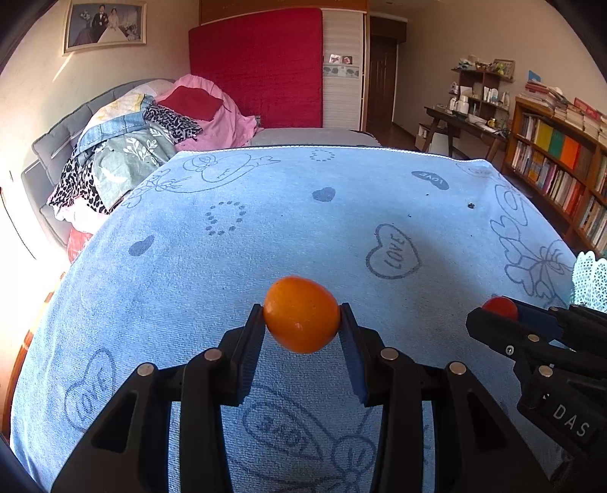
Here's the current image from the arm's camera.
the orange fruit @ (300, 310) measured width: 0.038 m.
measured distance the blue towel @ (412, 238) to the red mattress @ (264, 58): 3.077 m.
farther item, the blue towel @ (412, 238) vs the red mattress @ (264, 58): The red mattress.
